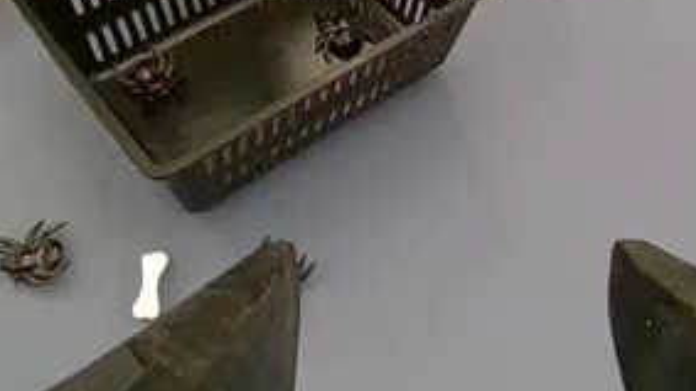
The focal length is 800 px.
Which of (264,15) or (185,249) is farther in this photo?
(264,15)

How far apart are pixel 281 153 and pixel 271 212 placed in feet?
0.07

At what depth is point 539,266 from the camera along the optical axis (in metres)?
0.30

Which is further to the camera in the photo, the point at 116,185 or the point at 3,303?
the point at 116,185

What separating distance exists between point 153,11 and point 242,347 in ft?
0.94

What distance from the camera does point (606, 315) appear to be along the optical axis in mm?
288

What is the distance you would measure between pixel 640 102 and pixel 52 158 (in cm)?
24.5

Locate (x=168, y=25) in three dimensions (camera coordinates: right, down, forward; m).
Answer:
(-0.077, -0.073, 0.346)

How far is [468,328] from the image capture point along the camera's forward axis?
0.29 metres

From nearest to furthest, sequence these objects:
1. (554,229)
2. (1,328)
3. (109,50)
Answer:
1. (1,328)
2. (554,229)
3. (109,50)

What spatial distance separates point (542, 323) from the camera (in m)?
0.29

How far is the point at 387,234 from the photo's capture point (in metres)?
0.31

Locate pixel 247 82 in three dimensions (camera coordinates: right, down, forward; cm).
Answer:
(-4.3, -4.8, 34.4)

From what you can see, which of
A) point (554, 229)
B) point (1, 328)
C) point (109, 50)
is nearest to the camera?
point (1, 328)

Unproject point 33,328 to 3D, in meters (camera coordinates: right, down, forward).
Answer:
(-0.108, 0.045, 0.285)

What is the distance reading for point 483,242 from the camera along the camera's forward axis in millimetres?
305

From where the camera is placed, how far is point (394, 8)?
35.6cm

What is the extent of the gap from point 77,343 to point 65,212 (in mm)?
54

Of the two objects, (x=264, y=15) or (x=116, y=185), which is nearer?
(x=116, y=185)

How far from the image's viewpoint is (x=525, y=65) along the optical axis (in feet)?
1.16

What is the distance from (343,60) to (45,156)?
0.420ft

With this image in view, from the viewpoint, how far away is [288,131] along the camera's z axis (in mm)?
296

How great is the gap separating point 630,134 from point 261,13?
6.72 inches
